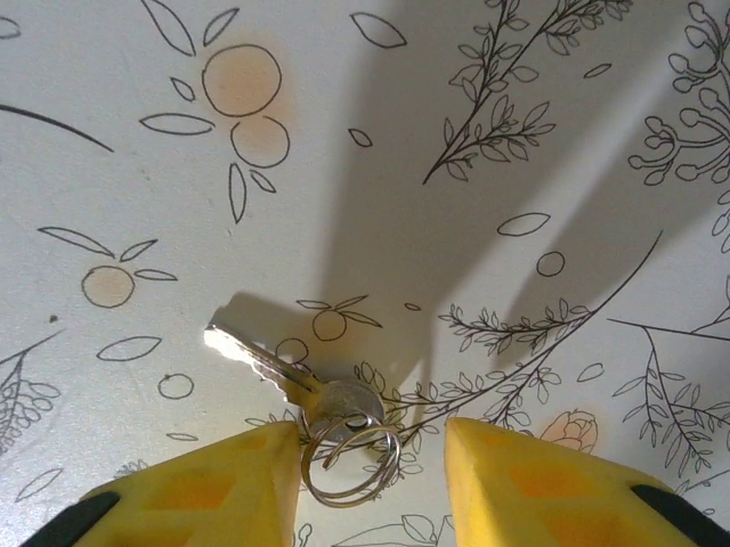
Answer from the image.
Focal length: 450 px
Depth of the point at (26, 498) from the viewer? Round it.
9 cm
How far does the camera sit from the silver key at (274, 367)? Round it.
9 cm
Depth estimate for the point at (170, 443), please. Round it.
9 cm
